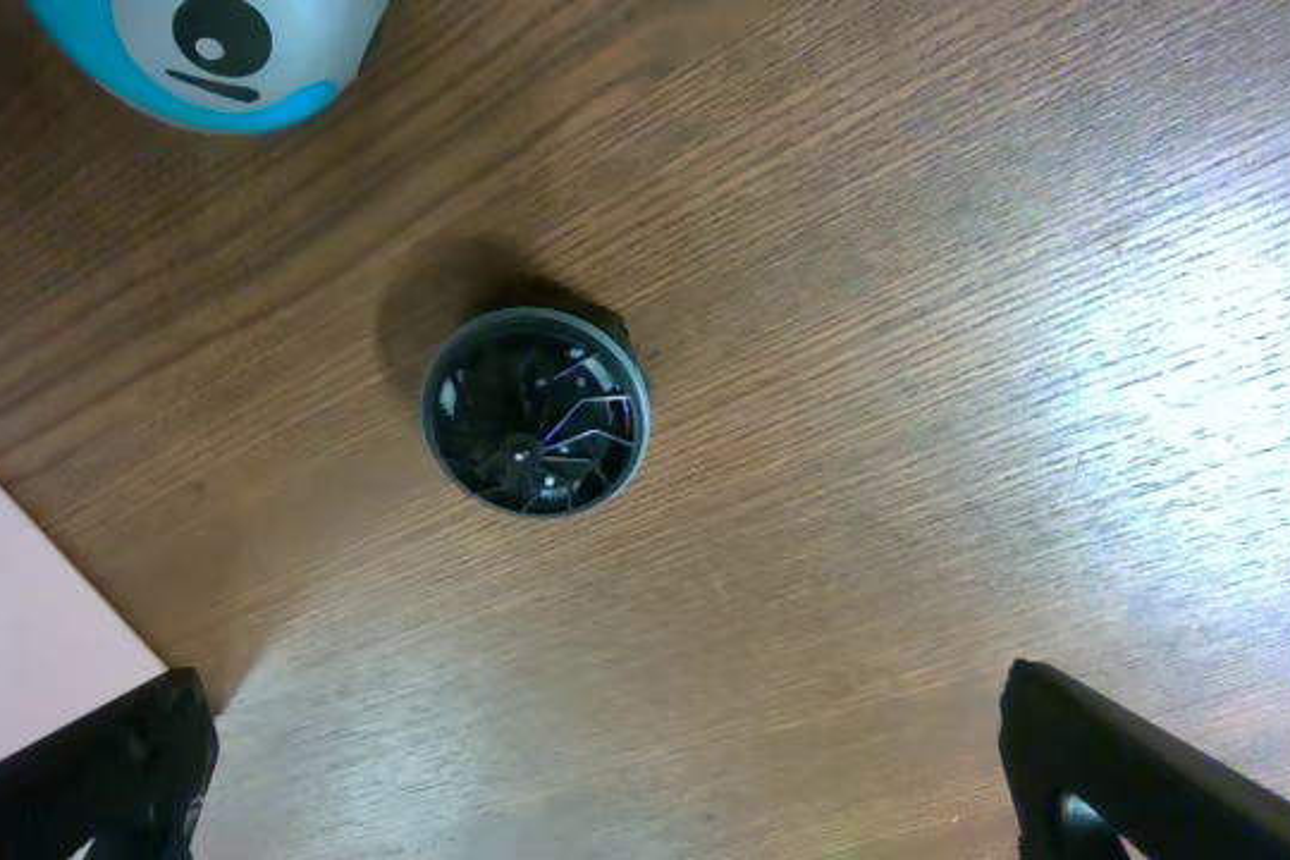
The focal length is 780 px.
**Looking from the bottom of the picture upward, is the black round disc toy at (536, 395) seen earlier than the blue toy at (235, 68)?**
yes

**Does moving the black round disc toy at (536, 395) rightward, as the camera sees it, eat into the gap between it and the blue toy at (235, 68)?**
no

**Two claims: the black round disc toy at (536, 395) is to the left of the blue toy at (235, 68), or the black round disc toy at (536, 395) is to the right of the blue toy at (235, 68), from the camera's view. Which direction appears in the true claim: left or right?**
right

